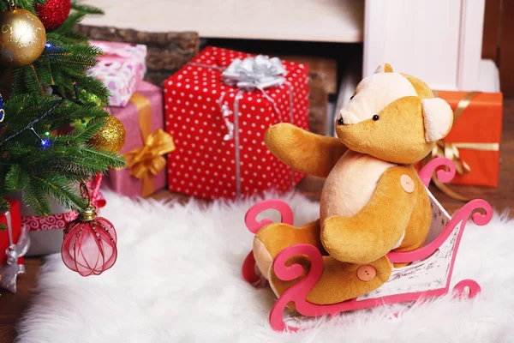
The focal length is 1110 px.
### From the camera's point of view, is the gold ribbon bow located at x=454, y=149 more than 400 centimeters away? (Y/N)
N

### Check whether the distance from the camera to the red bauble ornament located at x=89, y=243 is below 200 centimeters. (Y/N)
Y

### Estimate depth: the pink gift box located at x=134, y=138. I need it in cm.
192 centimeters

